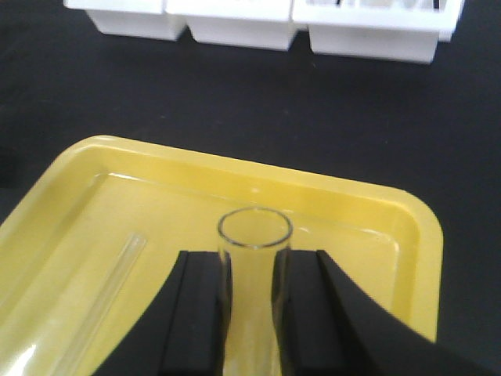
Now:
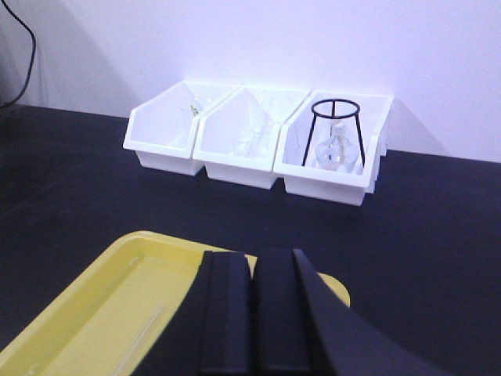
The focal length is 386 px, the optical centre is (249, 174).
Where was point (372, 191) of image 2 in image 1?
[449, 38]
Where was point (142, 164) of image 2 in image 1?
[101, 30]
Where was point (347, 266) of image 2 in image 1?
[421, 165]
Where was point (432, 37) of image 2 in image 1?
out of view
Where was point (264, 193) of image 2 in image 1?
[279, 58]
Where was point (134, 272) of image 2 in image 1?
[97, 197]
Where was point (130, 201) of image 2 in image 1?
[88, 87]
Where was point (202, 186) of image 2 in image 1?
[187, 56]
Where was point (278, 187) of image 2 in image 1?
[300, 45]
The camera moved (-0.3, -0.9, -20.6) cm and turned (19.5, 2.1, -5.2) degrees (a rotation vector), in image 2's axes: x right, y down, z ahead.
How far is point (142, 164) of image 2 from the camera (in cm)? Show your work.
In image 1: (101, 30)
Lens distortion: small
Without the rotation = (101, 30) rotated by (-19.5, -2.1, 5.2) degrees = (103, 154)
Disparity in x = 103 − 142 = -39 px
Pixels from centre = 103 − 249 = -146 px
Depth = (focal length × move right − pixels from centre × move ahead) ÷ disparity = (386 × (-0.3) − (-146) × (-20.6)) ÷ (-39) = (-115.8 − 3007.6) ÷ (-39) = -3123.4 ÷ (-39) = 80.1 cm
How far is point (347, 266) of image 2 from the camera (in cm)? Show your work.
In image 1: (421, 165)
Lens distortion: small
Without the rotation = (421, 165) rotated by (-19.5, -2.1, 5.2) degrees = (408, 316)
Disparity in x = 408 − 347 = 61 px
Pixels from centre = 408 − 249 = 159 px
Depth = (focal length × move right − pixels from centre × move ahead) ÷ disparity = (386 × (-0.3) − 159 × (-20.6)) ÷ 61 = (-115.8 − (-3275.4)) ÷ 61 = 3159.6 ÷ 61 = 51.8 cm
